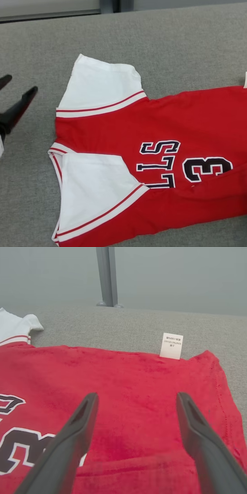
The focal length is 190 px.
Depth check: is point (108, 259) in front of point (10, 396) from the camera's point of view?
No.

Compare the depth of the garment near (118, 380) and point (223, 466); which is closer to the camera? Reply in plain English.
Out of the garment near (118, 380) and point (223, 466), closest to the camera is point (223, 466).

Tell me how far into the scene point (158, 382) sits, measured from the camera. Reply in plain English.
Point (158, 382) is at a depth of 8.3 inches.

